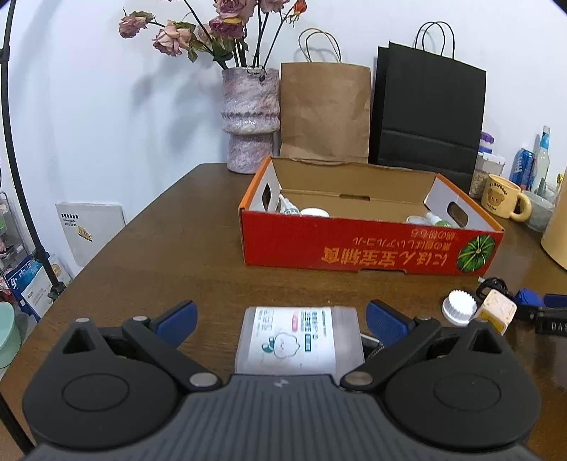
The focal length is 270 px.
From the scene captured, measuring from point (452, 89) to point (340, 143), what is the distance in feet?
0.976

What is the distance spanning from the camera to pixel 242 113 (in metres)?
0.505

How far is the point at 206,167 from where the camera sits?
63.6 centimetres

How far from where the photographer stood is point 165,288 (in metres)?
0.261

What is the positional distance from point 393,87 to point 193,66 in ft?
1.619

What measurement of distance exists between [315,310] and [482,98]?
1.978ft

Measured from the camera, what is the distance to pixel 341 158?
575 mm

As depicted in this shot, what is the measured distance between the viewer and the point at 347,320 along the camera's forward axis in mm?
177

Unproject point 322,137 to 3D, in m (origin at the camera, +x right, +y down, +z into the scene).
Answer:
(0.088, -0.209, 0.568)

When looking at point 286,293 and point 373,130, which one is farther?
point 373,130

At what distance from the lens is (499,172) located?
50.1cm

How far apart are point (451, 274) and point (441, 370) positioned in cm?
28.9

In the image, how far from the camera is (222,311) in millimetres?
239

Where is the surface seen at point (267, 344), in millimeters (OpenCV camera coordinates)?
(-11, 74, 161)

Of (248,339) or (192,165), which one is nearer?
(248,339)

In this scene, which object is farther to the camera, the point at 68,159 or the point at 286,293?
the point at 68,159

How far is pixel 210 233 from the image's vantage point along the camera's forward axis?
0.360 meters

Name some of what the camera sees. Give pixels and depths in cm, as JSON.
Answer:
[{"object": "black paper bag", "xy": [428, 113], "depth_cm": 46.9}, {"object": "white label", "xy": [300, 339], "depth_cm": 16.4}, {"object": "brown paper bag", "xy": [325, 110], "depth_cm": 54.3}, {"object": "white ridged cap", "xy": [460, 307], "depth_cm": 21.8}, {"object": "red cardboard box", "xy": [369, 245], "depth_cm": 27.1}]
